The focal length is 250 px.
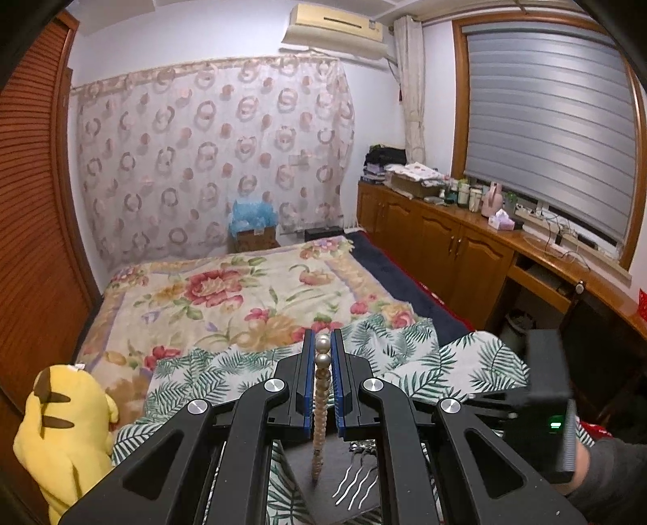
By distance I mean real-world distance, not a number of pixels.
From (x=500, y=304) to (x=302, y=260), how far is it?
117.1 cm

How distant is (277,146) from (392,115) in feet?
3.754

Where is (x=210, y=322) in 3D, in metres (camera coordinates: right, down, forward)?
(-0.410, 0.172, 0.827)

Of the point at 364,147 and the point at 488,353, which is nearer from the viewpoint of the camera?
the point at 488,353

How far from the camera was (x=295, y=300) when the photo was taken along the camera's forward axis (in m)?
0.979

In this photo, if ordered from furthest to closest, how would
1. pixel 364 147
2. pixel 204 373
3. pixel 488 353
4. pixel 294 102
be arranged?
pixel 364 147 > pixel 294 102 > pixel 204 373 > pixel 488 353

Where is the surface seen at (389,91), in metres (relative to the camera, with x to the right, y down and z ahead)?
(0.619, -1.722, 1.806)

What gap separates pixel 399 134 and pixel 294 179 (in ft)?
3.675

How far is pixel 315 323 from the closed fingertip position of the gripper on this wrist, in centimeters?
73.0

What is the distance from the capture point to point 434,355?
372 millimetres

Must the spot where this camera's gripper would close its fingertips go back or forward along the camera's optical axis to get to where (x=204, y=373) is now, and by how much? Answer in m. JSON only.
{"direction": "forward", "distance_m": 0.441}

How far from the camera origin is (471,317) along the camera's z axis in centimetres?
133.1

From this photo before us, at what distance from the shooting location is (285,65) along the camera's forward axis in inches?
55.23

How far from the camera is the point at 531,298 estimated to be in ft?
3.940

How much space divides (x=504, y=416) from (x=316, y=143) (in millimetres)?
2063

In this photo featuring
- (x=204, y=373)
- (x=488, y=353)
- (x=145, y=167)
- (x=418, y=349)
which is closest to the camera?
(x=488, y=353)

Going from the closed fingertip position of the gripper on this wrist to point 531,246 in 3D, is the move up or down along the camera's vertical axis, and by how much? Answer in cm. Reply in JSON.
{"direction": "up", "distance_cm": 19.2}

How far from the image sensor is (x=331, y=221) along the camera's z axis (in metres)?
2.176

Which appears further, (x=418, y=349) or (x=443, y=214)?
(x=443, y=214)

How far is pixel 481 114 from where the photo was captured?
128.3 centimetres

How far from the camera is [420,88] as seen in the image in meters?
1.546

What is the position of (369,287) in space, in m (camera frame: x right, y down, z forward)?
(0.199, 0.053, 1.070)

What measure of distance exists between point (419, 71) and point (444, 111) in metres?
0.433

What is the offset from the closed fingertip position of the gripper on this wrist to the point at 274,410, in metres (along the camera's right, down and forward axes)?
(-0.015, 0.007, -0.063)

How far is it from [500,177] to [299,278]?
1.562 m

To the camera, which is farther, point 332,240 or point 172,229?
point 172,229

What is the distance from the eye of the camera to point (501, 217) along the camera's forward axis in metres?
1.119
